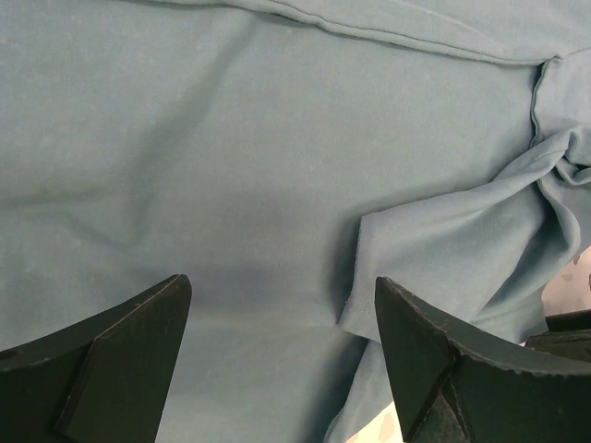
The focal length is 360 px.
Query: Give me the depth of pixel (135, 179).
1) 176 mm
2) 364 mm
Result: 1
Query: Depth reading at pixel (332, 110)?
1) 121 mm
2) 208 mm
Result: 2
Query: Along the viewing direction, how far away is pixel (145, 199)?
1) 380 mm
2) 179 mm
3) 84 mm
Result: 2
Query: How far into the scene is pixel (45, 63), counting from the camera?
1) 97 mm
2) 157 mm
Result: 2
